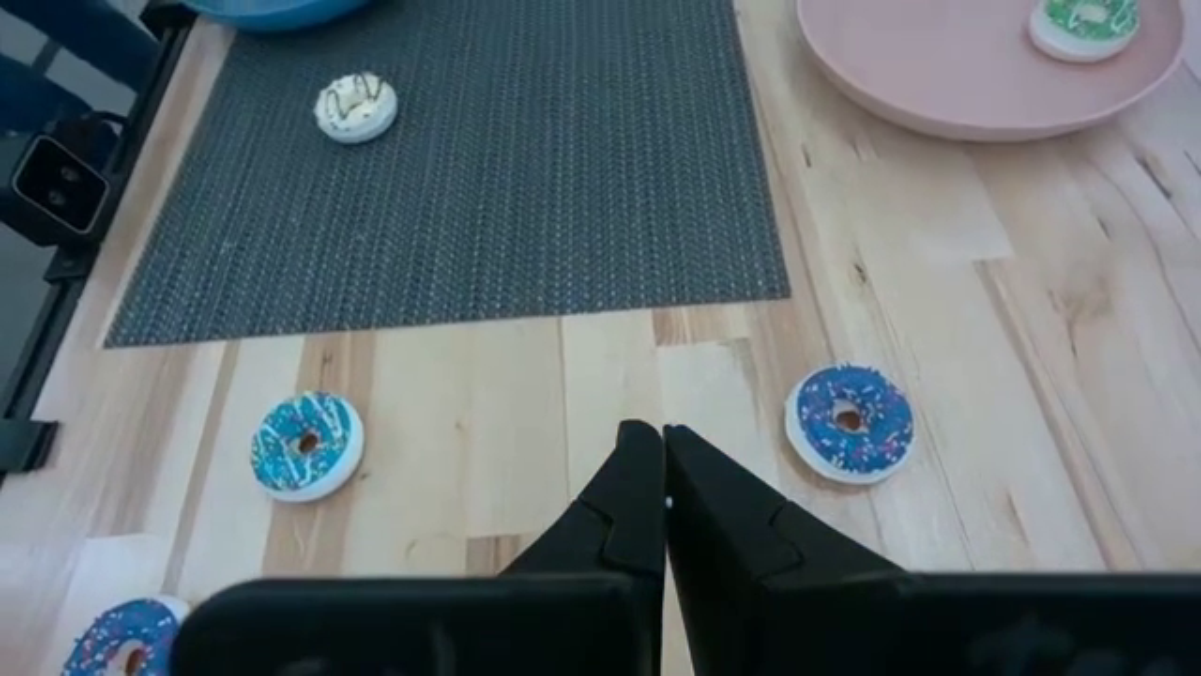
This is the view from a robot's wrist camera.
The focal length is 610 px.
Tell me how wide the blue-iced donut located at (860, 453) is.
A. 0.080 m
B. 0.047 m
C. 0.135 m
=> B.
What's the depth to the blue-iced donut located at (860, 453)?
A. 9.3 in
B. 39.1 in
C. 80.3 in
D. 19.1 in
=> A.
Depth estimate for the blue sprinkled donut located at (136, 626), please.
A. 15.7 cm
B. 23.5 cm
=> B.
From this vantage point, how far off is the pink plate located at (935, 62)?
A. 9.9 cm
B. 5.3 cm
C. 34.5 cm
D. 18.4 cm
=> C.
